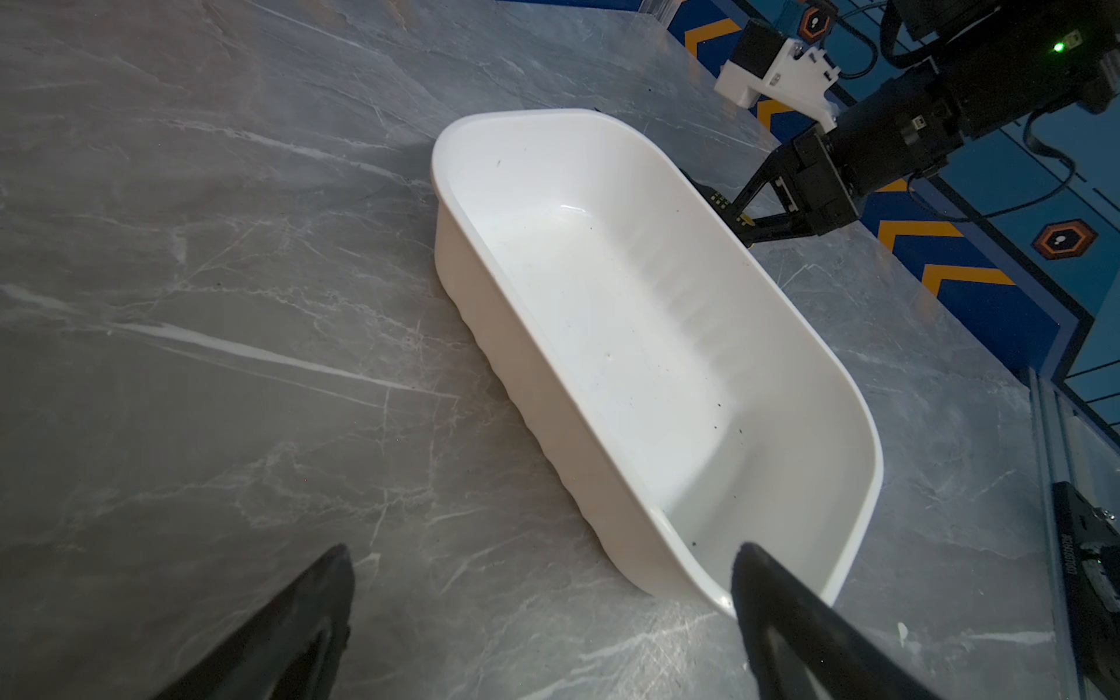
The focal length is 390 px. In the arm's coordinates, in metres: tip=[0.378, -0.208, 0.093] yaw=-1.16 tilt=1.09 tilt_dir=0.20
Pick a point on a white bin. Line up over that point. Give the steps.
White bin: pixel (694, 409)
Where the gripper would land: (472, 592)
Error right in the image ≈ 0.134 m
Error up in the image ≈ 0.095 m
Image right, in the arm's axes = (cos(yaw), sin(yaw)) = (cos(-1.16), sin(-1.16)) = (0.399, -0.917)
Image up, in the arm's axes = (-sin(yaw), cos(yaw)) = (0.917, 0.399)
Move = error right * image right + error up * image up = 0.134 * (0.399, -0.917) + 0.095 * (0.917, 0.399) = (0.141, -0.085) m
New position = tip + move = (0.378, -0.208) + (0.141, -0.085) = (0.519, -0.293) m
Distance to move = sqrt(0.141^2 + (-0.085)^2) = 0.165 m
Lined up to begin with (within 0.02 m)? 0.165 >= 0.02, so no
